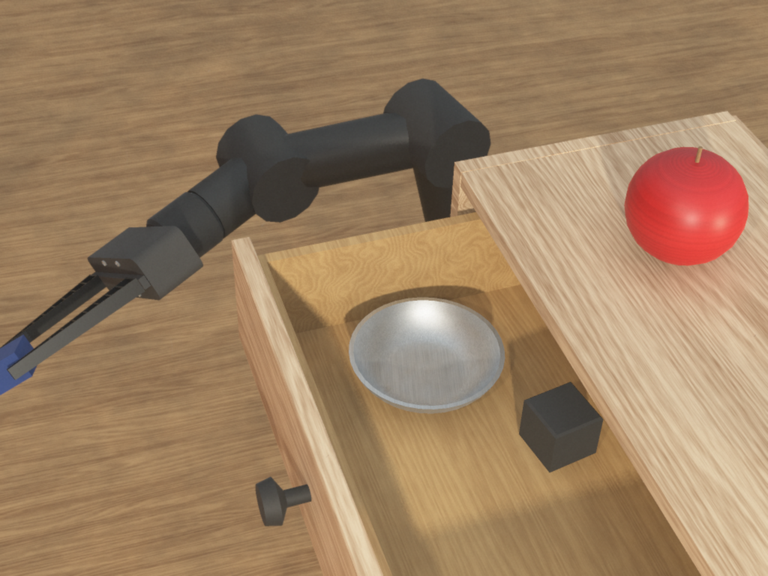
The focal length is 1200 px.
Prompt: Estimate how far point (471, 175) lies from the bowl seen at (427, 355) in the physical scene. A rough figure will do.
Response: 12 cm

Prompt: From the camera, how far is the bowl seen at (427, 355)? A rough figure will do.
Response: 81 cm

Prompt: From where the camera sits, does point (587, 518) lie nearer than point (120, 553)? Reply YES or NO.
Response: YES

